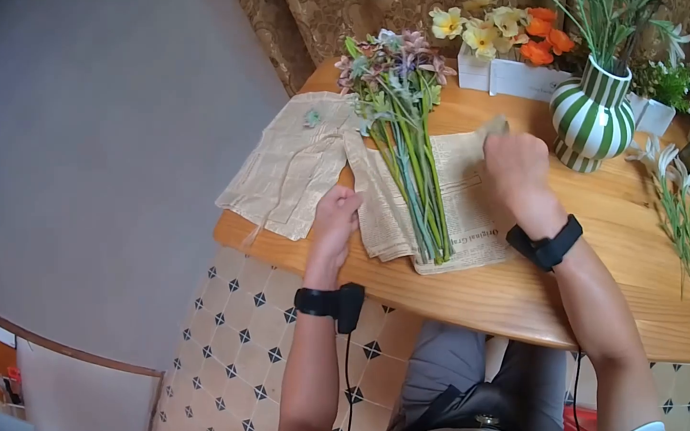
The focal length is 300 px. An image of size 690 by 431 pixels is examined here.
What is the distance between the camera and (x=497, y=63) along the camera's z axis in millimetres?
461

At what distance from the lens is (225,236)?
557 millimetres

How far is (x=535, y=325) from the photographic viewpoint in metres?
0.319

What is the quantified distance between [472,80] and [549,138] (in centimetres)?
20.6

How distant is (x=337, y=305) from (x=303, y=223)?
17.5 centimetres

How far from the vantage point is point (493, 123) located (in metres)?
0.470

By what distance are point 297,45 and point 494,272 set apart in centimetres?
128.7

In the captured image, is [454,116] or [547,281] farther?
[454,116]

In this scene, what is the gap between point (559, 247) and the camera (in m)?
0.237

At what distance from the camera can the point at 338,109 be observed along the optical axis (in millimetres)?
631

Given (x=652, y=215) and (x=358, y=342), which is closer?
(x=652, y=215)

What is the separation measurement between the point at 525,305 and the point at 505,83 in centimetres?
43.2

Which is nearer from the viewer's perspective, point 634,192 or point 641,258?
point 641,258

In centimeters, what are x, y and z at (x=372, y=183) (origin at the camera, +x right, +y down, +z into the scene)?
(4.0, -4.8, 43.7)

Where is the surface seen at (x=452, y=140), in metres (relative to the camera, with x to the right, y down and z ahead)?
(0.193, -0.137, 0.500)

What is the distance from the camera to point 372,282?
431mm

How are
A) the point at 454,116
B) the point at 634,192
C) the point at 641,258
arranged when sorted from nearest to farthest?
the point at 641,258 → the point at 634,192 → the point at 454,116

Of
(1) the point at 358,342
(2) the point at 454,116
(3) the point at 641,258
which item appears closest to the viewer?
(3) the point at 641,258

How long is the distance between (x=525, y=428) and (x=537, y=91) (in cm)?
65.6

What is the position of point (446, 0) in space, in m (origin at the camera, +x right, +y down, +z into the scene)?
(0.295, -0.687, 0.708)

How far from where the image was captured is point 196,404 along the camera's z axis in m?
1.234

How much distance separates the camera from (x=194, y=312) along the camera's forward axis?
152.4 centimetres

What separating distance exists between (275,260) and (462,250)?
12.69 inches
